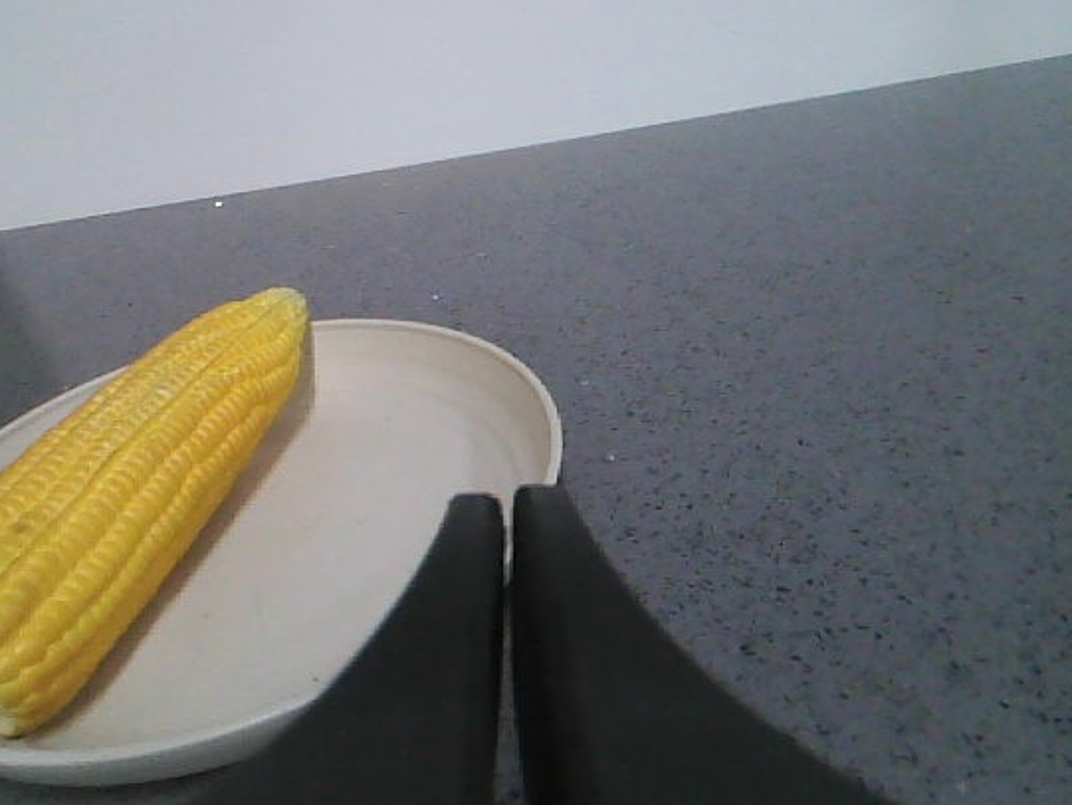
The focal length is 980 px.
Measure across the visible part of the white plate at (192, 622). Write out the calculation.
Physical size ≈ 17.3 cm
Endpoints: (21, 778), (496, 347)
Apparent size = sqrt((496 - 21)^2 + (778 - 347)^2) = 641 px
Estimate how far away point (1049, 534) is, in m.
0.23
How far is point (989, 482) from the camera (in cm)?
25.3
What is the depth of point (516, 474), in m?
0.27
